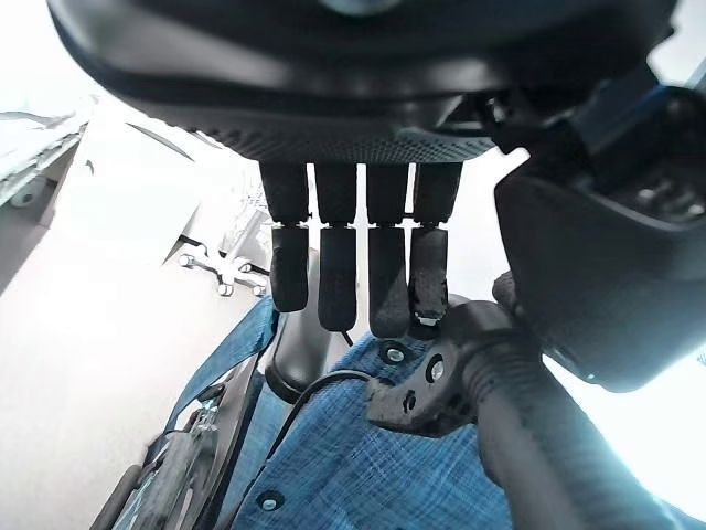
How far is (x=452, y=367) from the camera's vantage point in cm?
8.7

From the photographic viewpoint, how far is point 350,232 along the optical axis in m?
0.126

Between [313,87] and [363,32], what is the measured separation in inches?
0.43

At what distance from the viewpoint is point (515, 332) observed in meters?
0.080

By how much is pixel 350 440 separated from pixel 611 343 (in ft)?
0.472

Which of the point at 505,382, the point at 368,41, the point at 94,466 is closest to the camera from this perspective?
the point at 368,41

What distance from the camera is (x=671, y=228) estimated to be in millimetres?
47

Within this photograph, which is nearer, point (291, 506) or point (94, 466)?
point (291, 506)

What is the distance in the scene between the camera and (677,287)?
0.051 meters

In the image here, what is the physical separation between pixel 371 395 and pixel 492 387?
0.096m

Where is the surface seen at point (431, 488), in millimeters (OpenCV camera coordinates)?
(33, 111, 176)

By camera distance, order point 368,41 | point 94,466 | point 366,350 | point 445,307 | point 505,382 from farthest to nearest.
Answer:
point 94,466, point 366,350, point 445,307, point 505,382, point 368,41

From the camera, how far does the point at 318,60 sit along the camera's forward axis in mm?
47

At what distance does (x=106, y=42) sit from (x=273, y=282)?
0.090 meters

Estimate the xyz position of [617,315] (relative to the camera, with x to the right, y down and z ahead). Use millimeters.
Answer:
(43, 7, 59)

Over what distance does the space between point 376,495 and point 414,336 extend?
107 millimetres

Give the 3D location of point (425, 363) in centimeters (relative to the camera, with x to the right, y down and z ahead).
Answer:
(1.8, 2.8, 10.8)

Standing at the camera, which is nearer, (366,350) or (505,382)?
(505,382)

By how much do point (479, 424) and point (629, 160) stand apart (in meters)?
0.056

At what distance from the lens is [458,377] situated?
8.6cm

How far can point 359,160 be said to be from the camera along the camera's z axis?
0.083 m

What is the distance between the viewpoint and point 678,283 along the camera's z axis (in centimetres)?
5.0

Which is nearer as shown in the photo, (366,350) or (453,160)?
(453,160)
